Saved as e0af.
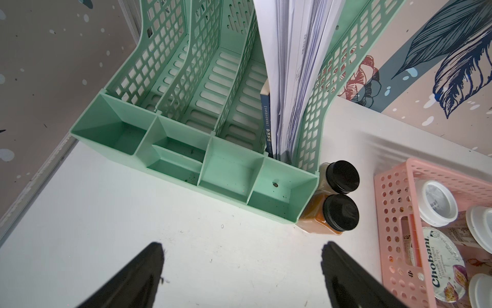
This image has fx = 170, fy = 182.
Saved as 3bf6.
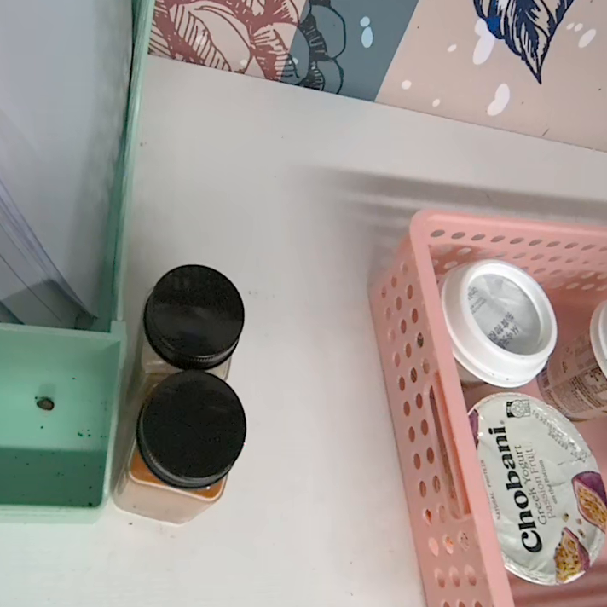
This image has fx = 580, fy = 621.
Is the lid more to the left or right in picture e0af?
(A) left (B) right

B

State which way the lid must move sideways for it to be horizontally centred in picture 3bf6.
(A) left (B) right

B

